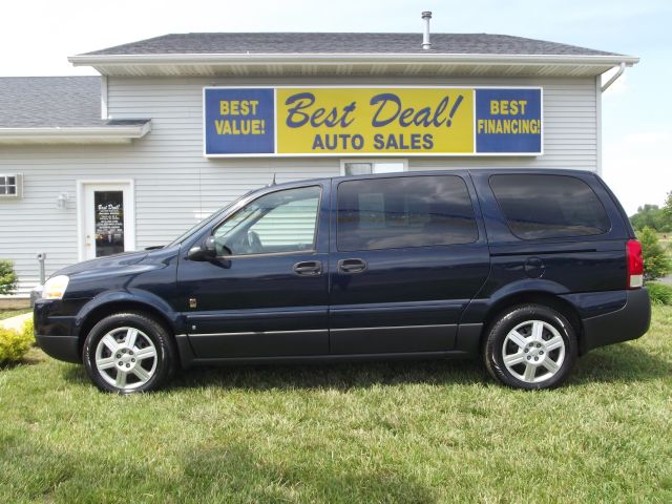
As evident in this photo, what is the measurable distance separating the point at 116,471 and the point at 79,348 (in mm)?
1655

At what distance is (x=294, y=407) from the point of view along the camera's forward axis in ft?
12.3

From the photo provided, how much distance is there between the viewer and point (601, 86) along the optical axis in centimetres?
1000

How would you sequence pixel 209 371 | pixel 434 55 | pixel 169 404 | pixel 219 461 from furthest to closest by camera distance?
pixel 434 55 → pixel 209 371 → pixel 169 404 → pixel 219 461

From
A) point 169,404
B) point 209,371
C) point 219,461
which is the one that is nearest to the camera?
point 219,461

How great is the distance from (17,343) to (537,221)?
4.95 meters

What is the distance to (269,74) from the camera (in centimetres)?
970

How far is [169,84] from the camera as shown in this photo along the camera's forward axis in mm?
9719

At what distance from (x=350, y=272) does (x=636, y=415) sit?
221 cm

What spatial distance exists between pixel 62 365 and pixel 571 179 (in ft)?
16.2

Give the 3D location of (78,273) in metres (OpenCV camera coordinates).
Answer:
(-2.08, 0.17, 4.20)

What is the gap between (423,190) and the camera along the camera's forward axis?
4.24 meters

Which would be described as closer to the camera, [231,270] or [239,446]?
[239,446]

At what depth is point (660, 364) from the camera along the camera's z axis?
15.7 feet

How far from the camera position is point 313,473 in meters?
2.78

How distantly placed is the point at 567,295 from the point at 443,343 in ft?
3.43

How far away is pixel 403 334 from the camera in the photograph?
4.05m

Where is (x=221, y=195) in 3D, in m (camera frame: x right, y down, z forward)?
(-2.14, -1.05, 9.73)

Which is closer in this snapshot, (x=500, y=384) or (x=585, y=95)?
(x=500, y=384)

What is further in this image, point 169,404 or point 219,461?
point 169,404

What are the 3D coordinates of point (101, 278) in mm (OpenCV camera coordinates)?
(-1846, 211, 4105)

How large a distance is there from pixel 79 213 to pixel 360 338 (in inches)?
300

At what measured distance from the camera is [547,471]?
9.09 ft
